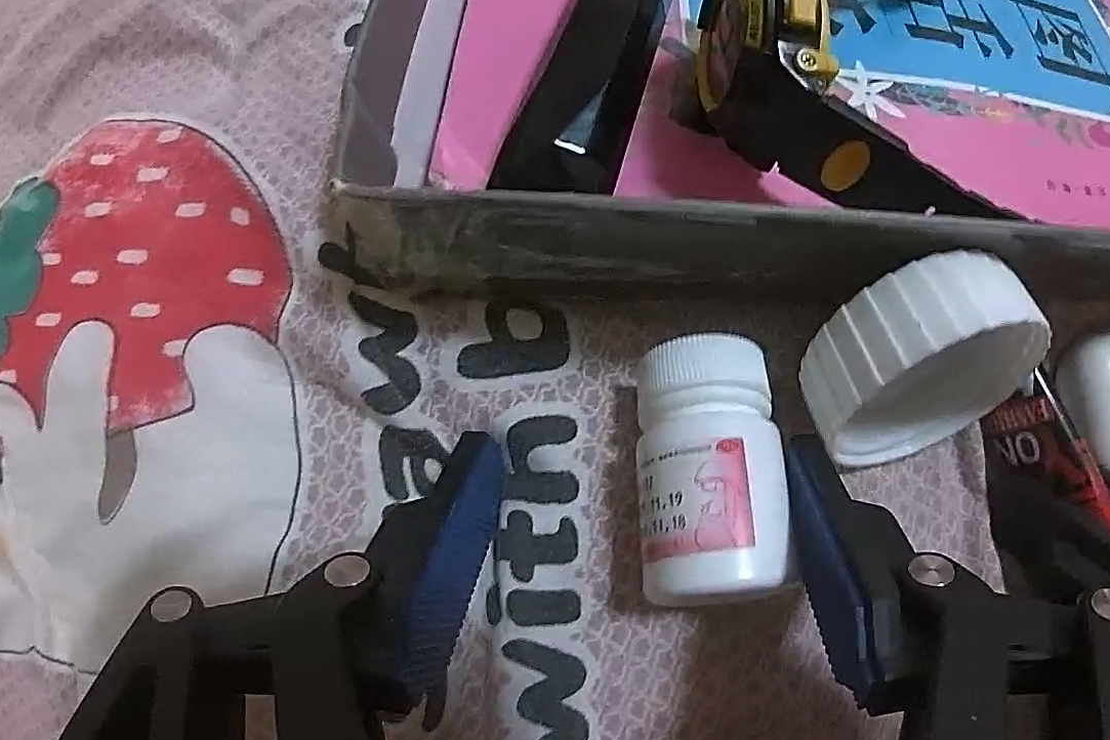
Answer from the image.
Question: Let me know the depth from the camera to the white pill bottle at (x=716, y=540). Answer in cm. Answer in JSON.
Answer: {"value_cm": 9.6}

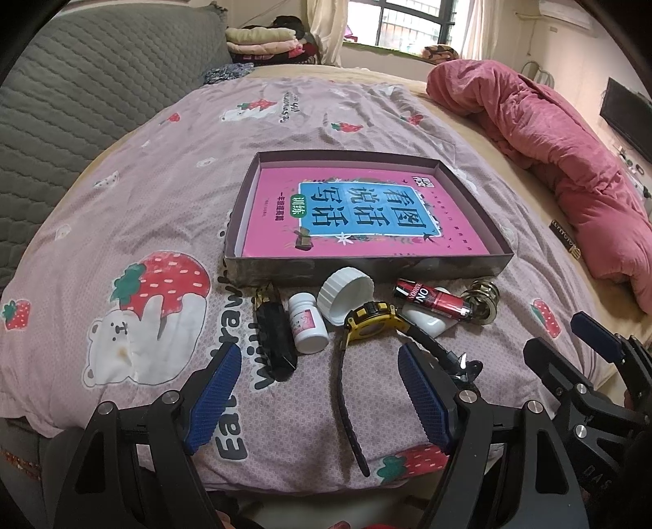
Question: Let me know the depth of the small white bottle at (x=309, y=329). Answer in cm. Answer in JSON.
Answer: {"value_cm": 18.8}

